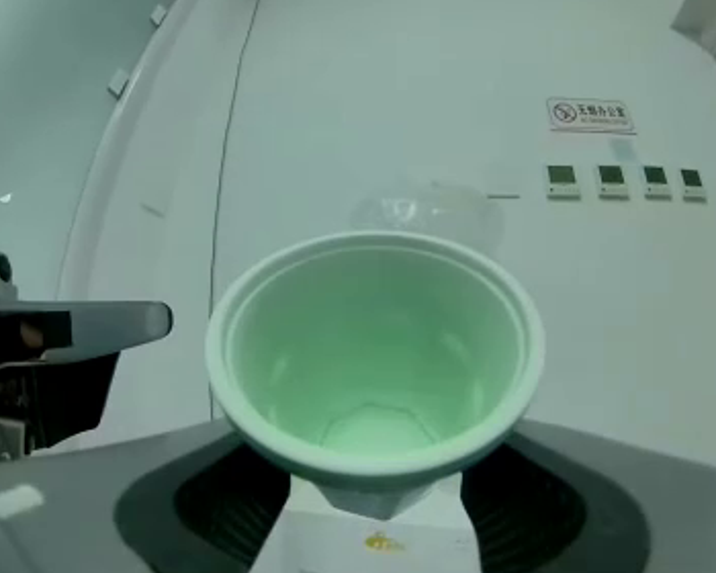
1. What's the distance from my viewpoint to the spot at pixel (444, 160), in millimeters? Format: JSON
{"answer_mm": 736}
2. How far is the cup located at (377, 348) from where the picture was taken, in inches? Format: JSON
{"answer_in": 4.4}
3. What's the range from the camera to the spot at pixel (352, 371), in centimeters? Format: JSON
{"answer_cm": 11.3}
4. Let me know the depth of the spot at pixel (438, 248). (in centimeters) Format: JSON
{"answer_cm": 9.4}
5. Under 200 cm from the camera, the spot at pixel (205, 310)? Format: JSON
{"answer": true}
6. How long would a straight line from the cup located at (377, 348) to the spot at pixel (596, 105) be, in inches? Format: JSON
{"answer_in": 40.3}
